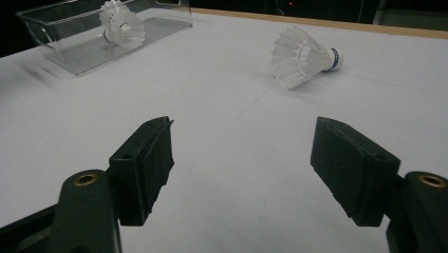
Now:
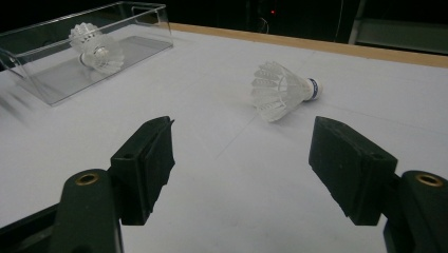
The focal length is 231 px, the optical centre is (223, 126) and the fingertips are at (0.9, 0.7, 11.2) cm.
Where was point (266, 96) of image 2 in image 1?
[286, 66]
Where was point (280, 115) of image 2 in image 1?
[299, 83]
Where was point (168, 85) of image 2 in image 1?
[188, 59]
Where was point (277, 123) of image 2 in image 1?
[296, 90]
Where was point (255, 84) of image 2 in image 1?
[275, 54]
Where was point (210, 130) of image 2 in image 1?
[229, 95]
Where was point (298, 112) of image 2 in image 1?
[317, 81]
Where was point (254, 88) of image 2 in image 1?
[273, 57]
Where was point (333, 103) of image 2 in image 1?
[353, 74]
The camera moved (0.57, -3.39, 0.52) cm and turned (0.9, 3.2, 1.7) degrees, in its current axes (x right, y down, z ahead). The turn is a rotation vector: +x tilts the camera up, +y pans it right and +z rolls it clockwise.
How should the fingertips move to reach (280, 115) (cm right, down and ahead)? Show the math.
In image 1: (299, 83)
Lens distortion: small
Without the rotation = (299, 83) rotated by (-0.9, -3.2, -1.7) degrees = (284, 85)
Parallax in y = 85 − 115 = -30 px
Pixels from centre = 85 − 126 = -41 px
Depth = (focal length × move down − pixels from centre × move ahead) / parallax = (231 × (-3.39) − (-41) × 0.52) / (-30) = (-783.09 − (-21.32)) / (-30) = -761.77 / (-30) = 25.4 cm
Right of the camera = (x − centre x) × depth / focal length = (280 − 223) × 25.4 / 231 = 6.3 cm
Down from the camera = (y − centre y) × depth / focal length = (115 − 126) × 25.4 / 231 = -1.2 cm
Offset = (right, down, depth) − fingertips = (6.3, -1.2, 25.4) − (0.9, 0.7, 11.2) = (5.4, -1.9, 14.2) cm
If I closed now, would that point be between the fingertips? no
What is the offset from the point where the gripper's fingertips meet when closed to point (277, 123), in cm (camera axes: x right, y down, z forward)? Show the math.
In image 1: (296, 90)
Lens distortion: small
Without the rotation = (296, 90) rotated by (-0.9, -3.2, -1.7) degrees = (281, 92)
Parallax in y = 92 − 123 = -31 px
Pixels from centre = 92 − 126 = -34 px
Depth = (focal length × move down − pixels from centre × move ahead) / parallax = (231 × (-3.39) − (-34) × 0.52) / (-31) = (-783.09 − (-17.68)) / (-31) = -765.41 / (-31) = 24.7 cm
Right of the camera = (x − centre x) × depth / focal length = (277 − 223) × 24.7 / 231 = 5.8 cm
Down from the camera = (y − centre y) × depth / focal length = (123 − 126) × 24.7 / 231 = -0.3 cm
Offset = (right, down, depth) − fingertips = (5.8, -0.3, 24.7) − (0.9, 0.7, 11.2) = (4.9, -1.0, 13.5) cm
If I closed now, would that point be between the fingertips? no
